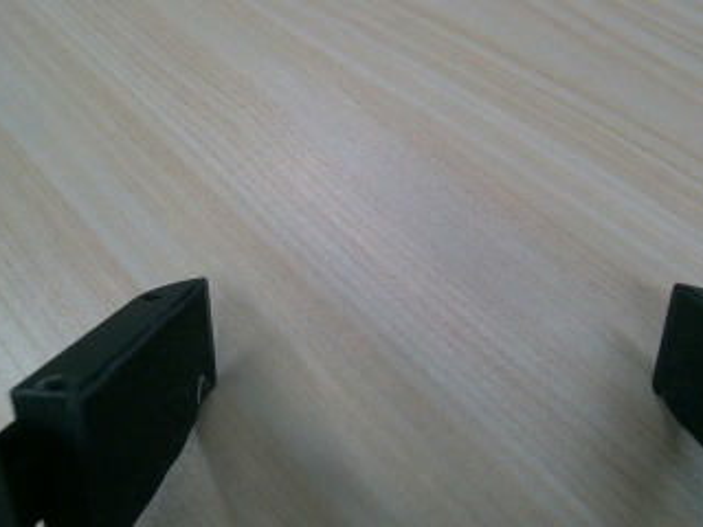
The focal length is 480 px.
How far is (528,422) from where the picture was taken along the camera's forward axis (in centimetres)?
9.2

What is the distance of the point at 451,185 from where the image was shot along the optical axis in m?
0.12

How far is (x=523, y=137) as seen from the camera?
0.12m

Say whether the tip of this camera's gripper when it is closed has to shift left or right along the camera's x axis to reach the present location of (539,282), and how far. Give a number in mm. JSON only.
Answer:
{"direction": "right", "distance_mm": 26}

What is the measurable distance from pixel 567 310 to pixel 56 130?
14.2 centimetres

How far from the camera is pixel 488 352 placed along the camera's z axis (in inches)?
3.91

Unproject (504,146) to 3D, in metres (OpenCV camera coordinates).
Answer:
(0.041, -0.031, 0.124)

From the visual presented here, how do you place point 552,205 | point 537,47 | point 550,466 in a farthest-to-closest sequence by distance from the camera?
point 537,47
point 552,205
point 550,466

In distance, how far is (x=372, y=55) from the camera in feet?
0.47

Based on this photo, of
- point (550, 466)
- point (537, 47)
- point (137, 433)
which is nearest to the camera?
point (137, 433)

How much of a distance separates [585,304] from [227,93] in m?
0.11

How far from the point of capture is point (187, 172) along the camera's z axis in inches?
5.01

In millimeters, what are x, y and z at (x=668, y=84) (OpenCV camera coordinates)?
(92, -52, 131)

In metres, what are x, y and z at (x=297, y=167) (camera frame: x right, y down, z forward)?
(-0.014, -0.025, 0.125)

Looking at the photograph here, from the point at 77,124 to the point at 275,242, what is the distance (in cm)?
7.1

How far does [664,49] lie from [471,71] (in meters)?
0.06

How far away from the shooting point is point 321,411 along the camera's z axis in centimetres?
9.6

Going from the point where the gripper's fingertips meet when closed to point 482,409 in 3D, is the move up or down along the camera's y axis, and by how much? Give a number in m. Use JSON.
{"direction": "down", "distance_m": 0.023}

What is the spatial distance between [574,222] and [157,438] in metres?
0.10

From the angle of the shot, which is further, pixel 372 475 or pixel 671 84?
pixel 671 84

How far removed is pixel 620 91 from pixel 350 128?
3.08 inches

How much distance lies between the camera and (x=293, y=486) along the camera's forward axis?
0.297ft

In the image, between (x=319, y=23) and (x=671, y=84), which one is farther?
(x=319, y=23)

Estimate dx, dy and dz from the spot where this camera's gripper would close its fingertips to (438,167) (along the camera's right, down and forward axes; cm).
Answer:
(0.6, -3.1, 1.1)

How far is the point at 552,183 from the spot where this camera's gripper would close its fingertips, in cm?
4.4

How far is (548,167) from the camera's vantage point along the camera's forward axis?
0.395 ft

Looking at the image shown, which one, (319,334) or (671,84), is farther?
(671,84)
